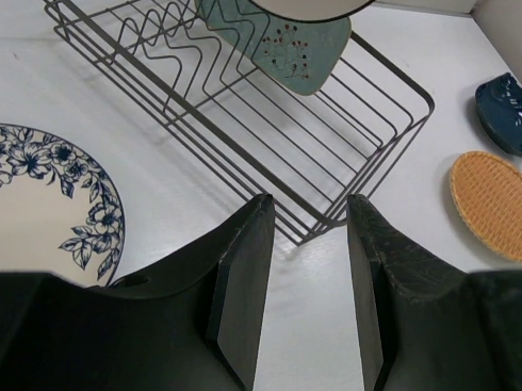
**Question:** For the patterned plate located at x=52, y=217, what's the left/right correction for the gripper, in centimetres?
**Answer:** 23.9 cm to the left.

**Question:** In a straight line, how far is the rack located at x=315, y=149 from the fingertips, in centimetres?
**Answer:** Roughly 39.0 cm.

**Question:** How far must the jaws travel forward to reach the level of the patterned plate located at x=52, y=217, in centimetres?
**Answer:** Roughly 11.0 cm.

